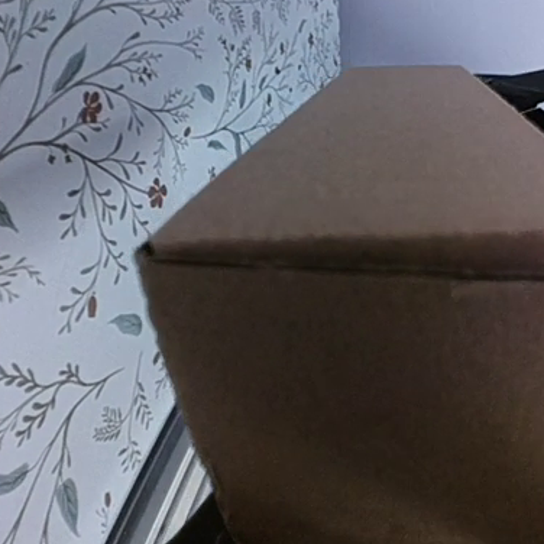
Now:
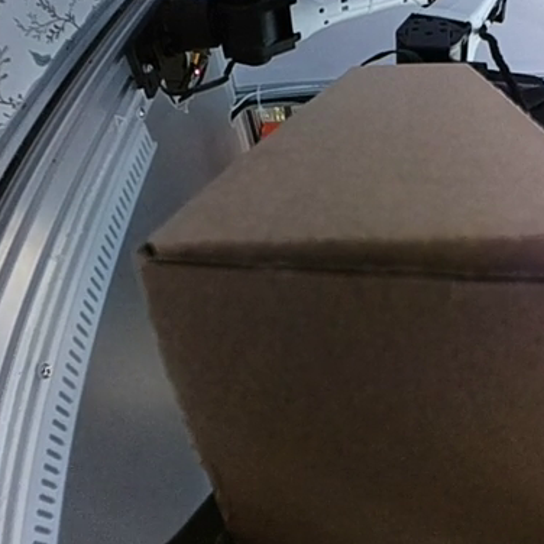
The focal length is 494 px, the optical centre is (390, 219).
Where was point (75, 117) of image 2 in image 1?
hidden
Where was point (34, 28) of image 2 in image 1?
hidden
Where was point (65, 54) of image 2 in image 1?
hidden
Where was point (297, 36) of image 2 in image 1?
hidden
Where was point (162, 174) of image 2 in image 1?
hidden
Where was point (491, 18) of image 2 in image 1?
out of view
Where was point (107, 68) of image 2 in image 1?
hidden
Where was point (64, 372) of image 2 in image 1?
hidden
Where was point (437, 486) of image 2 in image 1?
on the gripper
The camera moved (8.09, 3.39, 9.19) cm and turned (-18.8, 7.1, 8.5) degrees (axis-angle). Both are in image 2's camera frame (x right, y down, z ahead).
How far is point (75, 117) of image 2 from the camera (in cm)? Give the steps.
Match in image 1: hidden, so can't triangulate
Estimated depth ≈ 33.4 cm
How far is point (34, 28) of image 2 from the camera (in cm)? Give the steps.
Match in image 1: hidden, so can't triangulate
Estimated depth ≈ 27.1 cm
